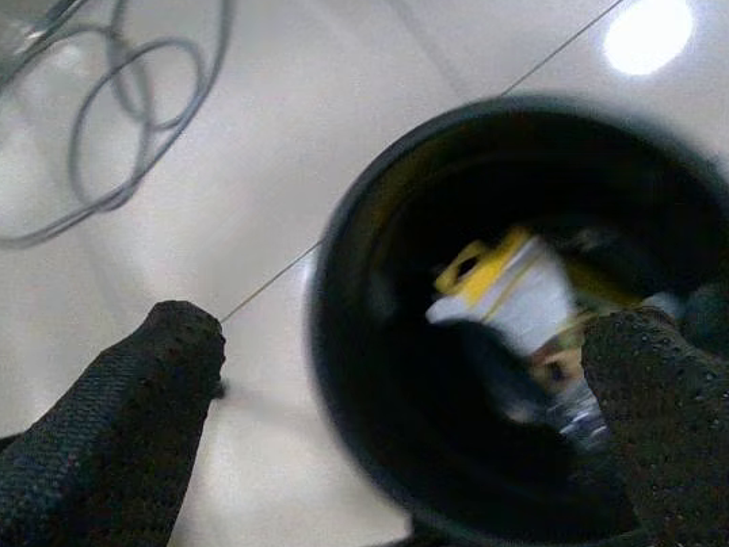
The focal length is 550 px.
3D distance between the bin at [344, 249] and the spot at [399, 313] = 0.095 m
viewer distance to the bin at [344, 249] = 0.340 m
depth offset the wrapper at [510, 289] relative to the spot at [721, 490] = 0.338 m
